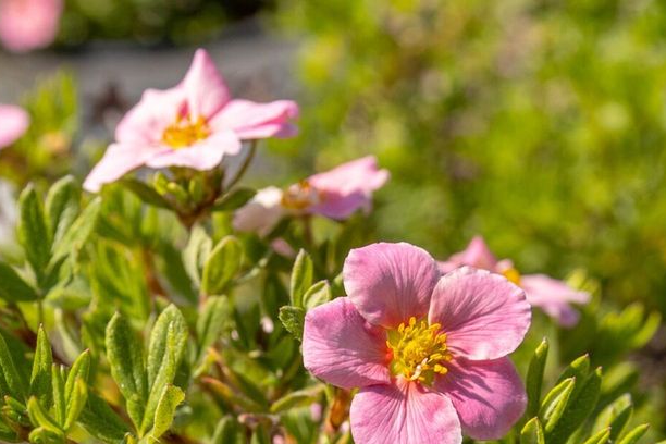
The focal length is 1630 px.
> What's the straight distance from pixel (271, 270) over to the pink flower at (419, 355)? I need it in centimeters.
About 4.0 centimeters.
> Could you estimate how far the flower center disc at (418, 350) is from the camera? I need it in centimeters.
It's roughly 22.9 centimeters from the lens.
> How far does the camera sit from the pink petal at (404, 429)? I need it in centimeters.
Estimated at 22.2 centimeters.
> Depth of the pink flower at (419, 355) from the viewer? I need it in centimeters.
Estimated at 22.9 centimeters.
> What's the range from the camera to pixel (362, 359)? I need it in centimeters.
I'd say 22.5 centimeters.
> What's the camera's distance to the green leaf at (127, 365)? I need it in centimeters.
About 23.5 centimeters from the camera.
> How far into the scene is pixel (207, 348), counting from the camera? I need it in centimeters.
24.8 centimeters, roughly.
